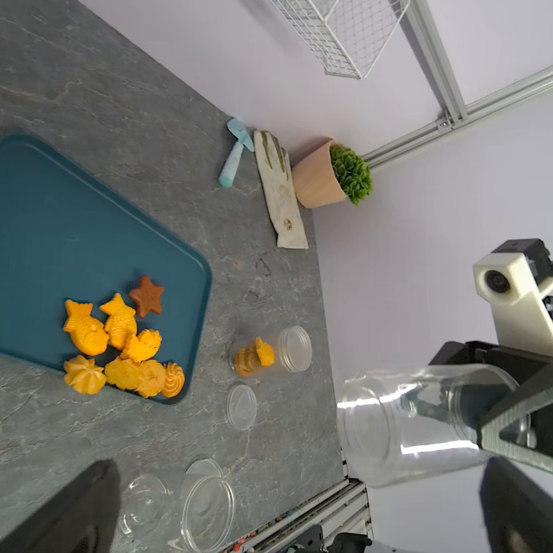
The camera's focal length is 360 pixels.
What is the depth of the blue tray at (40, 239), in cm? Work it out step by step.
Physical size ~ 21.4 cm
Edges: (35, 363), (96, 178)
Size in the image = sqrt((96 - 35)**2 + (363 - 178)**2) = 195 px
Depth = focal length * physical size / size in the image = 360 * 21.4 / 195 = 39.5 cm
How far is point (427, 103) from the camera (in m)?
0.795
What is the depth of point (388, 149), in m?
0.917
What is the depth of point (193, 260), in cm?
56.2
